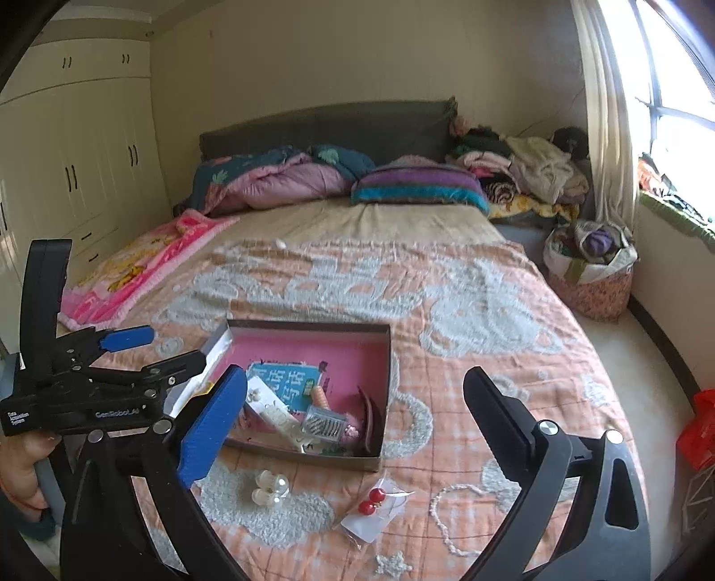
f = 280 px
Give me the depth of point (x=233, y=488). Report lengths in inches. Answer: Approximately 9.5 inches
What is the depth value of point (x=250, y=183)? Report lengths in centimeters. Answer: Approximately 126.0 centimeters
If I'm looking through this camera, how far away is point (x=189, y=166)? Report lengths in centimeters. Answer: Approximately 217.9 centimeters
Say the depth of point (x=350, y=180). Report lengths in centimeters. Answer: Approximately 132.1 centimeters
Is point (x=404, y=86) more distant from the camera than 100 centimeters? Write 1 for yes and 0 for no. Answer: 1
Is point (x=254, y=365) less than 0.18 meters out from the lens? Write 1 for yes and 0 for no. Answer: 0
